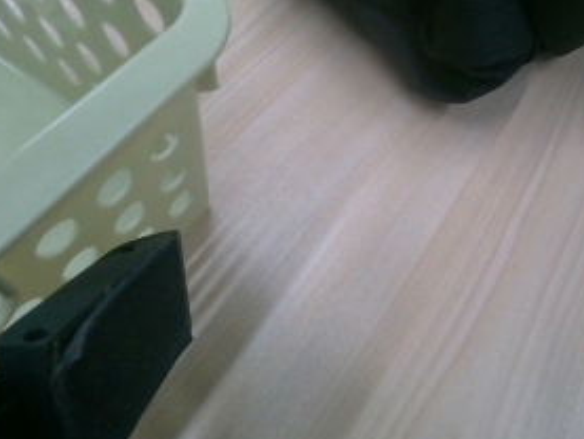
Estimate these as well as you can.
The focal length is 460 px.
Q1. distance camera the garment at x=464, y=17
A1. About 14.5 cm

Q2. what is distance of the point at x=315, y=302 to the camera
A2. About 15.2 cm

Q3. I want to know how far the point at x=228, y=410 is from the camera.
A3. About 13.6 cm

Q4. distance from camera to the point at x=513, y=285?
A4. About 15.8 cm

